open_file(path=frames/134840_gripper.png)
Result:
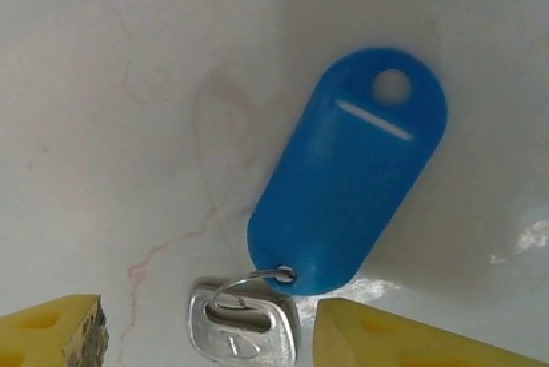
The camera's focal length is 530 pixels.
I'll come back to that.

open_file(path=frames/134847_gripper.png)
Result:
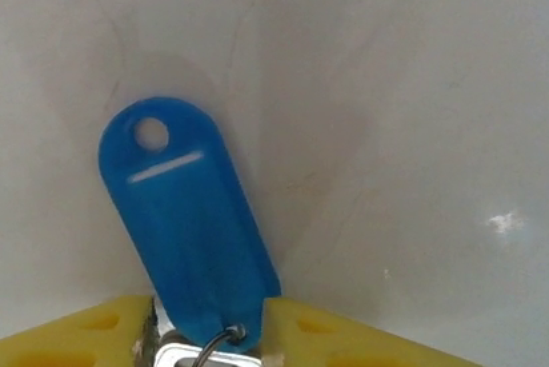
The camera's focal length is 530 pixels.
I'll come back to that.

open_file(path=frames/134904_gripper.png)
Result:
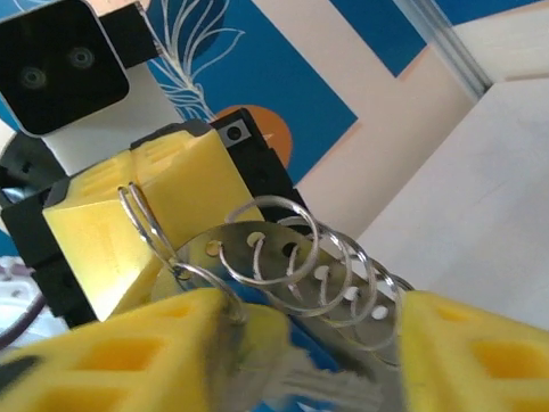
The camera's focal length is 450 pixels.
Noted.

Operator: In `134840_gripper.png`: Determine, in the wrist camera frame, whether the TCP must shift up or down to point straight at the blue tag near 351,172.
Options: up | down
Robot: up
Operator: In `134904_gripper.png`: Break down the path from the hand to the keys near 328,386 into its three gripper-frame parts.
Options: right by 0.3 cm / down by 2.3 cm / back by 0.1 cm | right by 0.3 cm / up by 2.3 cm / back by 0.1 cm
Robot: right by 0.3 cm / down by 2.3 cm / back by 0.1 cm
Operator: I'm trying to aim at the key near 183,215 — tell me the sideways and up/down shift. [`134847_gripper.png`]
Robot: left by 0.5 cm / up by 2.0 cm
